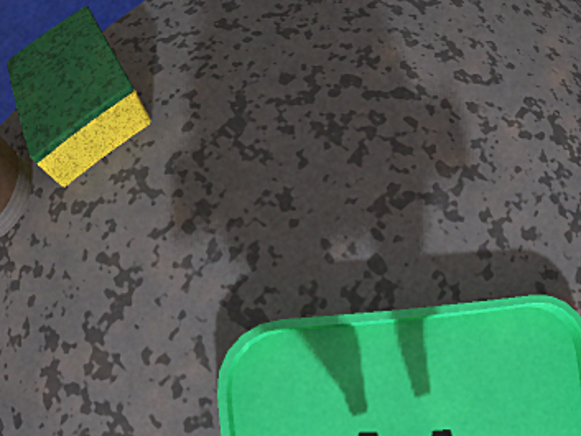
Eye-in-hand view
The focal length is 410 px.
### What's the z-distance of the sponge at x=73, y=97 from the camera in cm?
About 19.5 centimeters

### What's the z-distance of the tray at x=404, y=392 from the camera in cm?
About 16.1 centimeters

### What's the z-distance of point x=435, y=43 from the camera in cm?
About 24.1 centimeters

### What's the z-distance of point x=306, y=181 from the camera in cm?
About 20.6 centimeters

